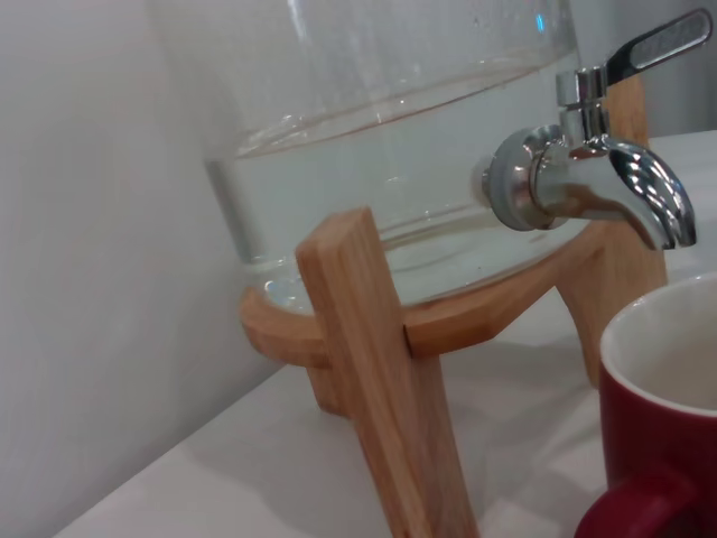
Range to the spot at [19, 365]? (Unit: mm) 342 mm
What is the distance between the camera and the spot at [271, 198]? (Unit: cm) 22.8 cm
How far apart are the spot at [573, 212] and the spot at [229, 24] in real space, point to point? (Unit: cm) 12.8 cm
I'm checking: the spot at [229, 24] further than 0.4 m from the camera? nope
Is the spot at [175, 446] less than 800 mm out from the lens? yep
